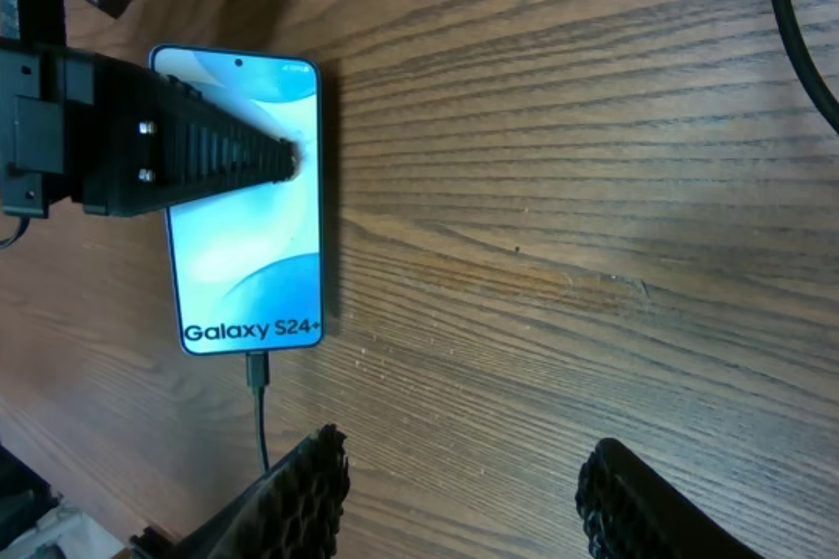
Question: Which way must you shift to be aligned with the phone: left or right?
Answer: Left

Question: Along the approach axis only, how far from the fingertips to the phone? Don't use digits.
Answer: Seven inches

